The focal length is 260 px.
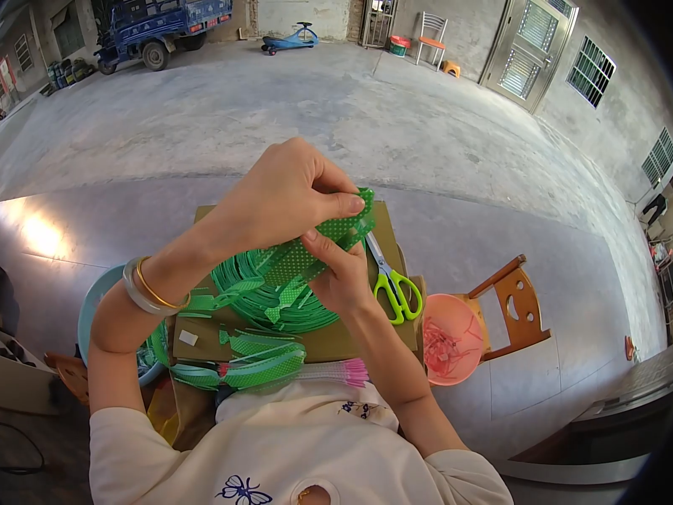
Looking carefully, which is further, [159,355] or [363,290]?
[159,355]

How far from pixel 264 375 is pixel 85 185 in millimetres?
1997

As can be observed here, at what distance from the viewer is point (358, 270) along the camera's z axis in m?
0.216

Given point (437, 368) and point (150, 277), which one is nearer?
point (150, 277)

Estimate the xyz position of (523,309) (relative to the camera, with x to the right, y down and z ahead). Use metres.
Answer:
(0.512, 0.149, 0.553)

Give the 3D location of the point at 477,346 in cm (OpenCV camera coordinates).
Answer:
(39.3, 25.2, 59.8)

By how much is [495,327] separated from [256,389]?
1.151m

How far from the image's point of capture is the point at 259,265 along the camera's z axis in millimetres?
229

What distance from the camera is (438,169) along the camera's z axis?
60.74 inches

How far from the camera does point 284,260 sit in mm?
227

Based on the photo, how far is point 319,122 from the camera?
1630 mm

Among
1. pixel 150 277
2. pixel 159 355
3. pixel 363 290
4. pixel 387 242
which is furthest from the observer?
pixel 387 242

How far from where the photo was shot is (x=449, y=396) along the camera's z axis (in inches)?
33.91

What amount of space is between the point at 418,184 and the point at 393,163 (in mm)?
209

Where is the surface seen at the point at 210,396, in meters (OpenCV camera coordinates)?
(-0.230, 0.274, 0.390)

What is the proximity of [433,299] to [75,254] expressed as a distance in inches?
68.50

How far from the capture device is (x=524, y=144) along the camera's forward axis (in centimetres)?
205.4

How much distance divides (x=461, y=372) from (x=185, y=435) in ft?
2.132

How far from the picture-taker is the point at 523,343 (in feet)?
1.776

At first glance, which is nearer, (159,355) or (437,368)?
(159,355)

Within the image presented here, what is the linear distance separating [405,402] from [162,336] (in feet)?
1.458

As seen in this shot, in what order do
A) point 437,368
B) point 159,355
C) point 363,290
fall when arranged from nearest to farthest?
point 363,290
point 159,355
point 437,368

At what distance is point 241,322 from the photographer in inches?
16.48
